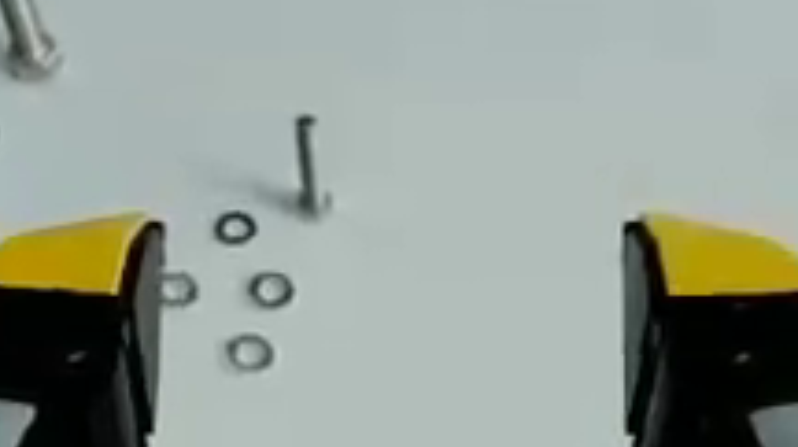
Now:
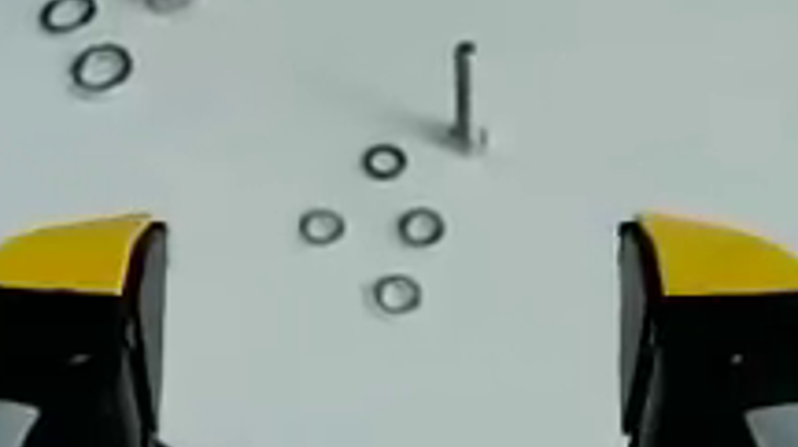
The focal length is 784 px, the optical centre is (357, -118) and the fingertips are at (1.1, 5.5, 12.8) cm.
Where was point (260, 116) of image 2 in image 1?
[117, 183]
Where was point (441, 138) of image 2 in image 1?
[289, 205]
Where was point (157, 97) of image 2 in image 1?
[19, 164]
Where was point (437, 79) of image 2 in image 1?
[283, 150]
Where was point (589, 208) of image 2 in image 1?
[442, 269]
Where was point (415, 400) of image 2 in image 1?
out of view
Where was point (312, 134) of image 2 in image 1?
[166, 201]
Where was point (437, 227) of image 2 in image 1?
[287, 289]
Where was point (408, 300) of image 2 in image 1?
[261, 359]
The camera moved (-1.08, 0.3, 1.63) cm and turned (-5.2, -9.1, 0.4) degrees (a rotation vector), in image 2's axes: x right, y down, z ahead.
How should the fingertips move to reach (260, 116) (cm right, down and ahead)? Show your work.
Same point in image 1: (117, 183)
Lens distortion: too large to triangulate
Estimated depth ≈ 34.9 cm
Right of the camera ≈ -4.5 cm
Down from the camera ≈ 10.8 cm
Offset = (right, down, depth) − fingertips = (-4.5, 10.8, 34.9) − (1.1, 5.5, 12.8) = (-5.6, 5.3, 22.1) cm
Between the fingers? no
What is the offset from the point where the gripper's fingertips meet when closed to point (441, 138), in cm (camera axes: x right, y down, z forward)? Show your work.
Same point in image 1: (289, 205)
Lens distortion: too large to triangulate
Estimated depth ≈ 32.9 cm
Right of the camera ≈ 3.7 cm
Down from the camera ≈ 11.2 cm
Offset = (right, down, depth) − fingertips = (3.7, 11.2, 32.9) − (1.1, 5.5, 12.8) = (2.6, 5.7, 20.1) cm
Between the fingers? no
